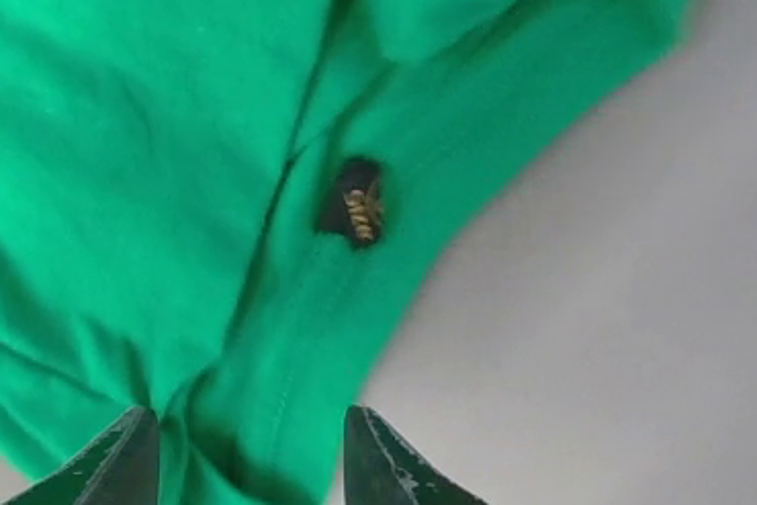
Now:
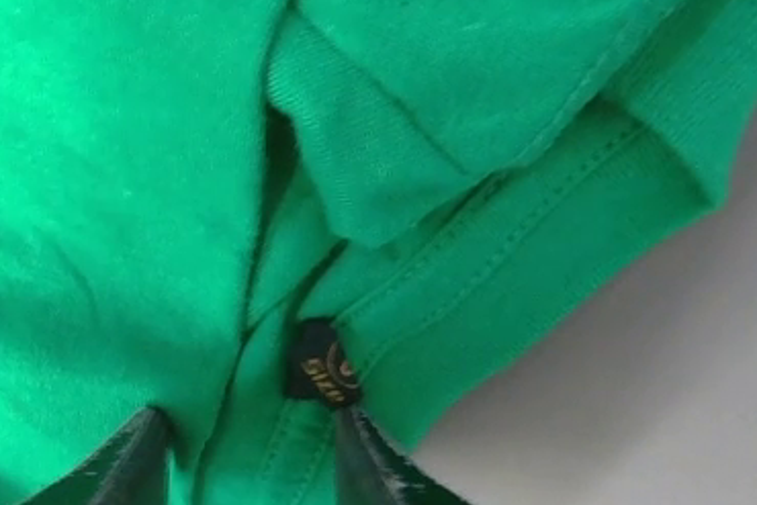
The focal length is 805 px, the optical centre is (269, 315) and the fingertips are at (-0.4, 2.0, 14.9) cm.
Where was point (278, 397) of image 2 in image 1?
[310, 231]
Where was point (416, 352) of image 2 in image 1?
[433, 170]
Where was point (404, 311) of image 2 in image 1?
[428, 138]
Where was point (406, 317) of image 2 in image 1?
[429, 144]
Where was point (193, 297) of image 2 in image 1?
[244, 130]
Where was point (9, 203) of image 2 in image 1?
[87, 39]
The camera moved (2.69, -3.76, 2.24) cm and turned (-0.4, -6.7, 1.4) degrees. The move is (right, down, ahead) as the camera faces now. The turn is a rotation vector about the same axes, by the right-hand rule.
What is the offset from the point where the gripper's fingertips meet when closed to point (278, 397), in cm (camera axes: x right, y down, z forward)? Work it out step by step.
Match in image 1: (310, 231)
Lens distortion: small
Corrected for the turn = (310, 231) rotated by (0.4, 6.7, -1.4) degrees = (403, 222)
Shift in y = 222 − 397 = -175 px
Pixels from centre = 222 − 315 = -93 px
Depth = (focal length × move down − pixels from centre × move ahead) / shift = (805 × (-3.76) − (-93) × 2.24) / (-175) = (-3026.8 − (-208.32)) / (-175) = -2818.48 / (-175) = 16.1 cm
Right of the camera = (x − centre x) × depth / focal length = (278 − 269) × 16.1 / 805 = 0.2 cm
Down from the camera = (y − centre y) × depth / focal length = (397 − 315) × 16.1 / 805 = 1.6 cm
Offset = (right, down, depth) − fingertips = (0.2, 1.6, 16.1) − (-0.4, 2.0, 14.9) = (0.6, -0.4, 1.2) cm
Between the fingers? maybe
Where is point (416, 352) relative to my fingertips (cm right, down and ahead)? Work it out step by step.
Match in image 1: (433, 170)
Lens distortion: small
Corrected for the turn = (433, 170) rotated by (0.4, 6.7, -1.4) degrees = (530, 154)
Shift in y = 154 − 352 = -198 px
Pixels from centre = 154 − 315 = -161 px
Depth = (focal length × move down − pixels from centre × move ahead) / shift = (805 × (-3.76) − (-161) × 2.24) / (-198) = (-3026.8 − (-360.64)) / (-198) = -2666.16 / (-198) = 13.5 cm
Right of the camera = (x − centre x) × depth / focal length = (416 − 269) × 13.5 / 805 = 2.5 cm
Down from the camera = (y − centre y) × depth / focal length = (352 − 315) × 13.5 / 805 = 0.6 cm
Offset = (right, down, depth) − fingertips = (2.5, 0.6, 13.5) − (-0.4, 2.0, 14.9) = (2.9, -1.4, -1.4) cm
Between the fingers? no
